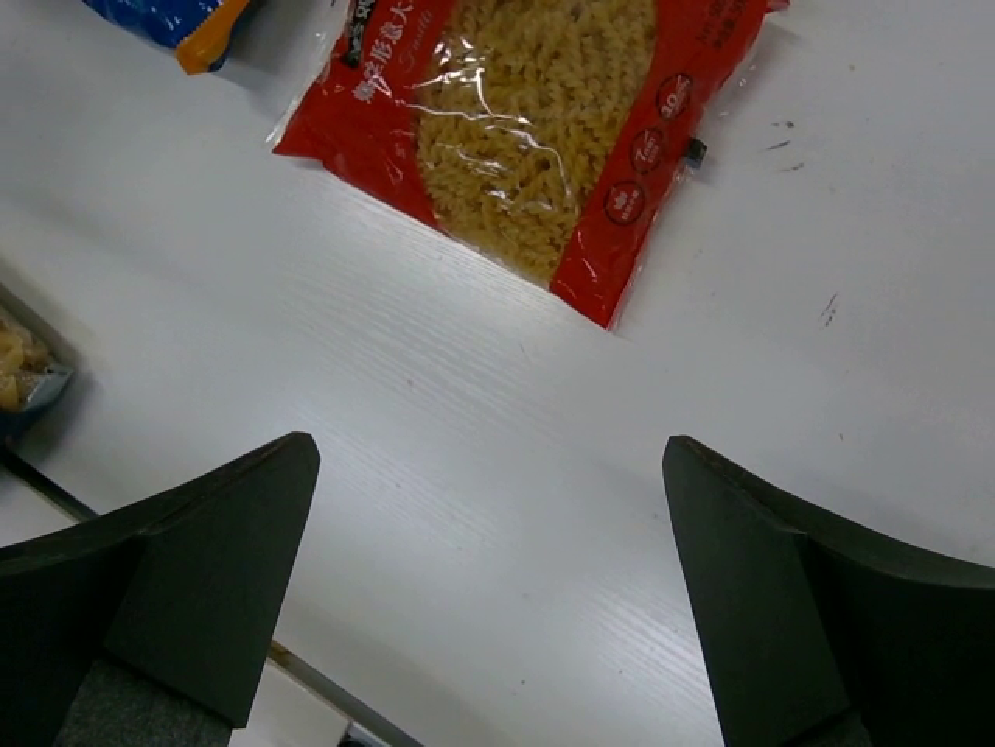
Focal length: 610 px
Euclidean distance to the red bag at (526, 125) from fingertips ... 20.8 cm
